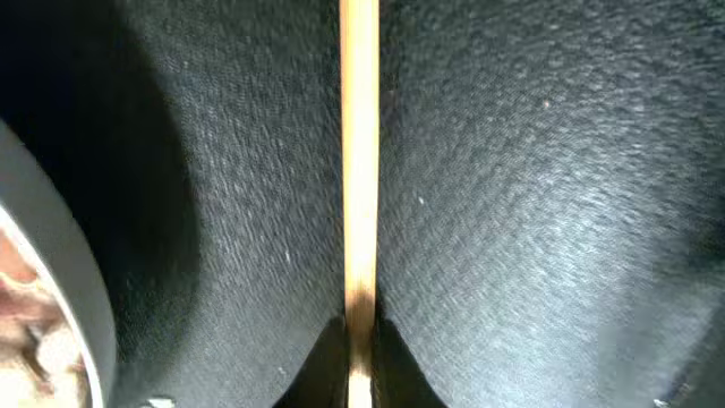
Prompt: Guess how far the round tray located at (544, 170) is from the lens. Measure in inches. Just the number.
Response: 3.0

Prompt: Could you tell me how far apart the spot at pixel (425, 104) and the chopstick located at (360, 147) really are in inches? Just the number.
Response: 0.6

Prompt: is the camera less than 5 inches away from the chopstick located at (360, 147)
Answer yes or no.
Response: Yes.

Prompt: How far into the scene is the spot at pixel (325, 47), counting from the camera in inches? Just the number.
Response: 2.7

